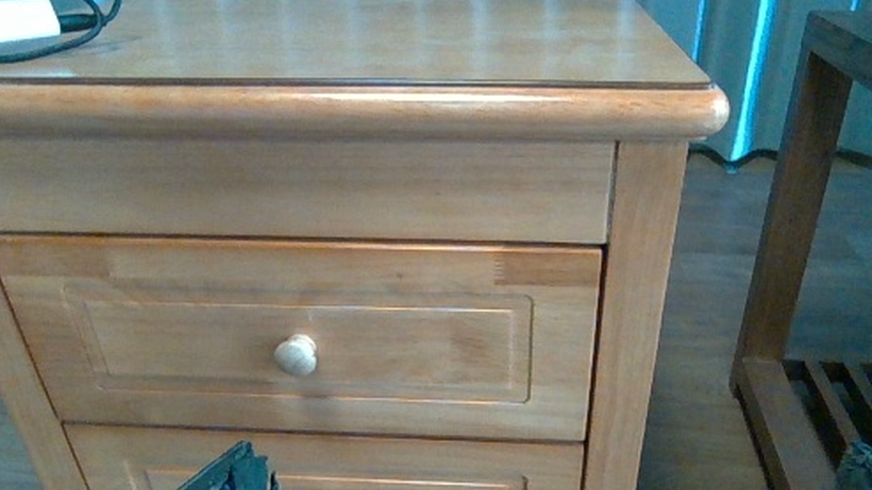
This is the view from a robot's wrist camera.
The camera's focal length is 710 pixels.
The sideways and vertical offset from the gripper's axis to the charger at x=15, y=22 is twenty-seven centimetres to the left and one centimetre up.
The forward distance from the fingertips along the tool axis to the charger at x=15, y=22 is thirty-four centimetres.
